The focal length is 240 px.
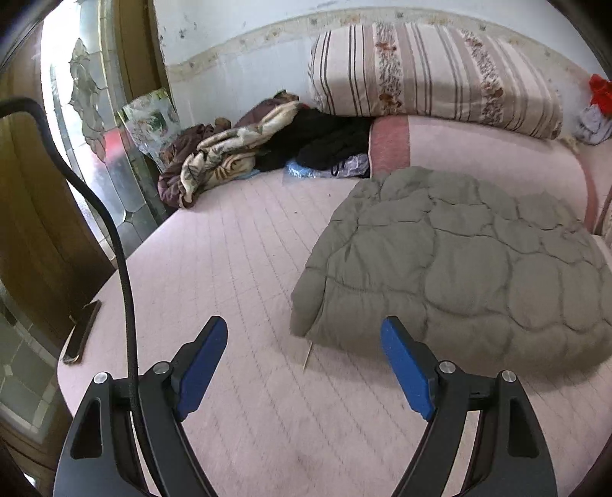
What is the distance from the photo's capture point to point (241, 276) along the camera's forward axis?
38.2cm

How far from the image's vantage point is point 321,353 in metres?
0.265

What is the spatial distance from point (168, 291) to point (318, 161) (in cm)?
50.2

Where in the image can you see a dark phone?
(82, 332)

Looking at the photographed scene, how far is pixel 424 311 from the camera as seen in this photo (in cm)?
18.7

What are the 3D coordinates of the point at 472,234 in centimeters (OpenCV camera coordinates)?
(19.4, -2.5, 22.1)

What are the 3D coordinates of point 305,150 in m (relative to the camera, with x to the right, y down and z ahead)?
(0.001, -0.307, 0.629)

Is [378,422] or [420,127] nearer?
[378,422]

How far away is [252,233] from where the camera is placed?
0.474 m

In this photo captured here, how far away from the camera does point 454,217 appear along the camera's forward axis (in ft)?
0.810

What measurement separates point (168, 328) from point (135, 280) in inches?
7.83

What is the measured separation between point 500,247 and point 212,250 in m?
0.481

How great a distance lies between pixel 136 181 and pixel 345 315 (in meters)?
0.982

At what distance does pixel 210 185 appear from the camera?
665 millimetres

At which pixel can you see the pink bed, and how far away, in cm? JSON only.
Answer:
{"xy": [238, 274], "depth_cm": 38.7}

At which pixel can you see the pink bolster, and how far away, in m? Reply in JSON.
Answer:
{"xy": [478, 152], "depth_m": 0.417}

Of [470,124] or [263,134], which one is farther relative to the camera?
[263,134]

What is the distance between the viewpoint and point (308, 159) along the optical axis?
621 millimetres

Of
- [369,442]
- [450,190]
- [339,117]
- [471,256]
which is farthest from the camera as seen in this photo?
[339,117]

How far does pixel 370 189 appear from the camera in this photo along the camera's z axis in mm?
380
